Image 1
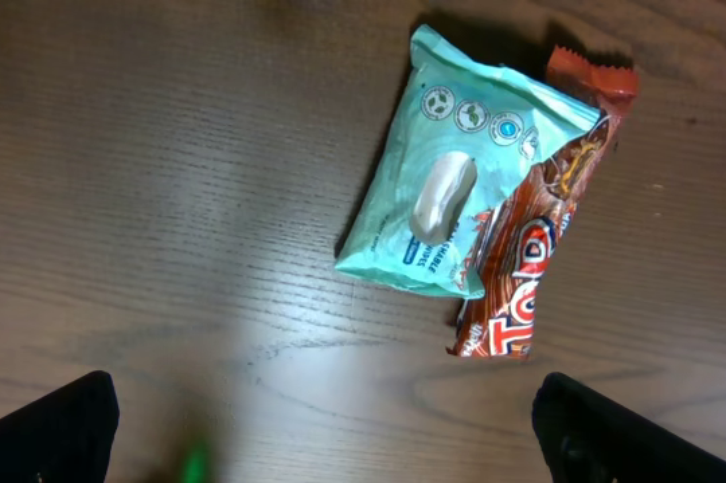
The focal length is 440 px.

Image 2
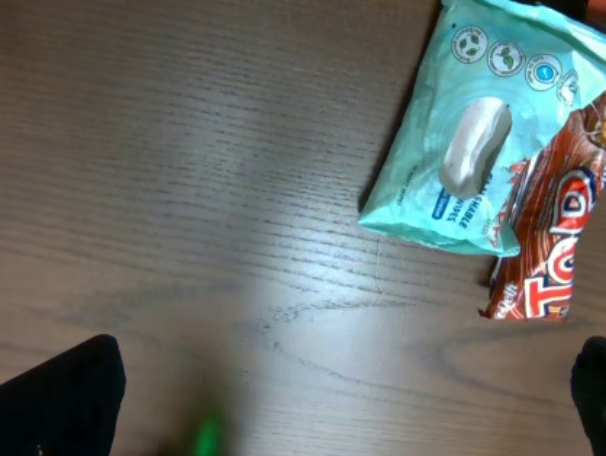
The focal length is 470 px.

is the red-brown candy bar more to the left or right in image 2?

right

